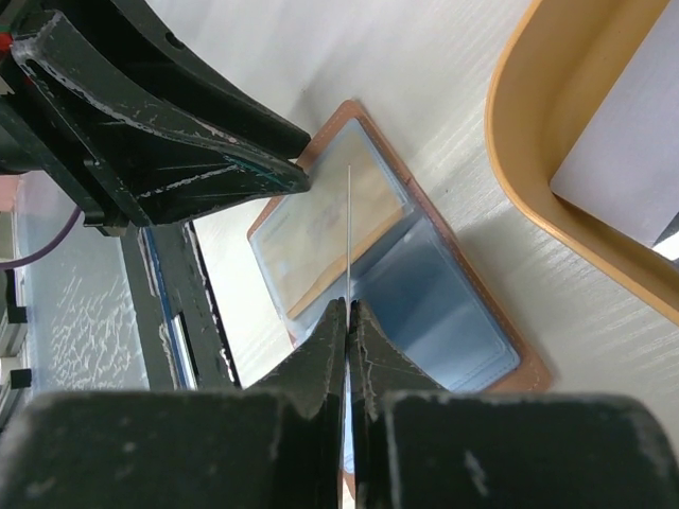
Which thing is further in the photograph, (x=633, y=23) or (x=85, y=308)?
(x=85, y=308)

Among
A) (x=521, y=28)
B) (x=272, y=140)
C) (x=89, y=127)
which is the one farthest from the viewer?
(x=272, y=140)

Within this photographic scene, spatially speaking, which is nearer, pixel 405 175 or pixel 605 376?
pixel 605 376

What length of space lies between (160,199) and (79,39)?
77 mm

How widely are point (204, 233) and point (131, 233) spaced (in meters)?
0.13

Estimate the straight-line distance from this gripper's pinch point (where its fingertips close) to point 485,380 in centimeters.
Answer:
5.8

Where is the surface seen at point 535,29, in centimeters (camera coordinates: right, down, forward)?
(5.3, -6.1, 12.2)

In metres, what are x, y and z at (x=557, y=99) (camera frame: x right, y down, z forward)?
(0.069, -0.049, 0.142)

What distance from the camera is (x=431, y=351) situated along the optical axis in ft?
0.58

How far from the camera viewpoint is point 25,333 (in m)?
0.74

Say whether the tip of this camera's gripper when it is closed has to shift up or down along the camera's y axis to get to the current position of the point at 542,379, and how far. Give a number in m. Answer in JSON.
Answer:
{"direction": "down", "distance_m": 0.025}

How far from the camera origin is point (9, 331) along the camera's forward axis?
0.74 meters

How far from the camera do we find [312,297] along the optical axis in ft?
0.74

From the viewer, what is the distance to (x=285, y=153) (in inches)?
9.43

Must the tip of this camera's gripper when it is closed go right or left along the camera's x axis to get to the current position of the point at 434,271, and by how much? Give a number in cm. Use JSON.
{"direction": "right", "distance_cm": 3.5}

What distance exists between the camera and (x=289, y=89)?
10.68 inches

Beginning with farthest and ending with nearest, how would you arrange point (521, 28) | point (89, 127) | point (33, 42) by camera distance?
point (89, 127), point (33, 42), point (521, 28)

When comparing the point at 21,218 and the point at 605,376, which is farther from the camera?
the point at 21,218

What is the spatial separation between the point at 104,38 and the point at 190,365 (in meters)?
0.22

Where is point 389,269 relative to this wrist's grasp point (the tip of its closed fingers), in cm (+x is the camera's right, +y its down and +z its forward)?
(1.9, -1.1, 4.6)

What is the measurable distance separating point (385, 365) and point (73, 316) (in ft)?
1.85

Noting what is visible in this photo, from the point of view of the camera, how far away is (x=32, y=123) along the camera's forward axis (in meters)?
0.17

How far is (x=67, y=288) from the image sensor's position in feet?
1.89

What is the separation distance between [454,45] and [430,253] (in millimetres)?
88

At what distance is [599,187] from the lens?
0.13 meters

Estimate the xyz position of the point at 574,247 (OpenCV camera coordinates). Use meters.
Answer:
(0.056, -0.002, 0.108)

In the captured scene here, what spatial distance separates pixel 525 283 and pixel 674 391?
0.05m
